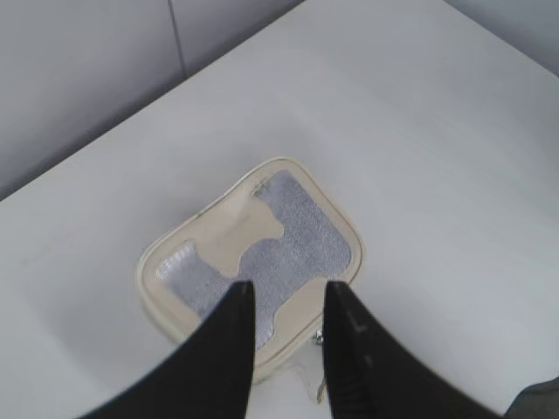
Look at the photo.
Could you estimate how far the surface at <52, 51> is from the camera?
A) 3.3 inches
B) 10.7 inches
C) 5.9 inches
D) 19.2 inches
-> D) 19.2 inches
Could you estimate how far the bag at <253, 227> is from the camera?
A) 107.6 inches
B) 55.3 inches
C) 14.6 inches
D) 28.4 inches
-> C) 14.6 inches
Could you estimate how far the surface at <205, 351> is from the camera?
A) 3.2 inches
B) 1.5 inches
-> A) 3.2 inches
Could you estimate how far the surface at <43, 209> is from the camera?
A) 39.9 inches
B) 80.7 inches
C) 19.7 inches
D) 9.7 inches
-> C) 19.7 inches
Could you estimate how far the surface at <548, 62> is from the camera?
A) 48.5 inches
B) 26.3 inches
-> B) 26.3 inches
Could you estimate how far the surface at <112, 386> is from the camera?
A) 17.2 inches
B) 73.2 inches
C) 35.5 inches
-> A) 17.2 inches
